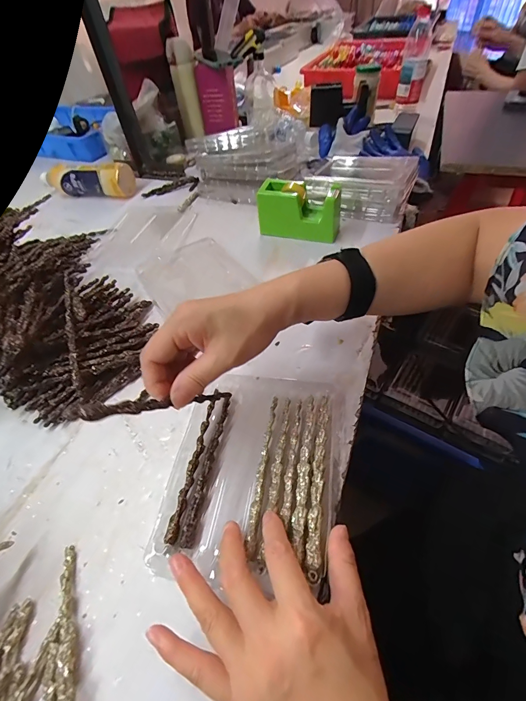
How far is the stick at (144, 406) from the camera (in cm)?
26.6
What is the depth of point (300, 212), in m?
0.54
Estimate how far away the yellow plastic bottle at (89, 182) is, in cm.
73.9
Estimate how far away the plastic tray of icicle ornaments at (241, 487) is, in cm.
31.1
